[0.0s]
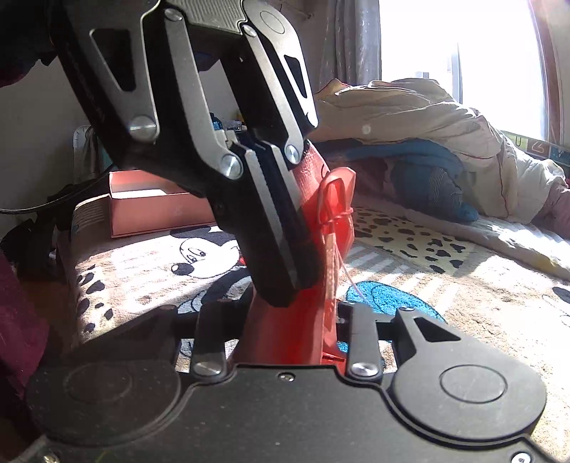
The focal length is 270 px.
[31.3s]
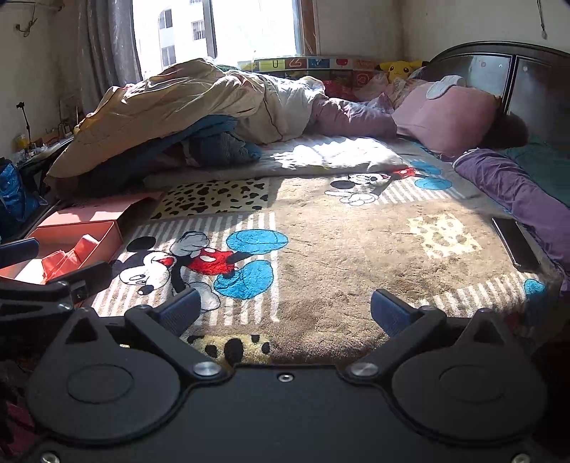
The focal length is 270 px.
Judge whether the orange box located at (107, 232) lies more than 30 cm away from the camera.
Yes
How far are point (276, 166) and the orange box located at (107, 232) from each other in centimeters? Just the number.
49.4
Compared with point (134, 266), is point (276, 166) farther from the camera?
Yes
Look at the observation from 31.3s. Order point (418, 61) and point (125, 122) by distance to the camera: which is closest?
point (125, 122)
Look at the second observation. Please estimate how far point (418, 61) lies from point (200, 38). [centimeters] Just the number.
163.1
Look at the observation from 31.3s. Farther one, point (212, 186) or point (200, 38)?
point (200, 38)
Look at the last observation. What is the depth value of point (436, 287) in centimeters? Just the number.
36.3
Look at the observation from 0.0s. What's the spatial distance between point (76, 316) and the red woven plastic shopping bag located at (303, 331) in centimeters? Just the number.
24.8
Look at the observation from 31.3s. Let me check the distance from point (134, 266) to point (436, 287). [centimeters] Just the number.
54.3
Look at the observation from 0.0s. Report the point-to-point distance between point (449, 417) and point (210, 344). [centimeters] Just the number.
6.3
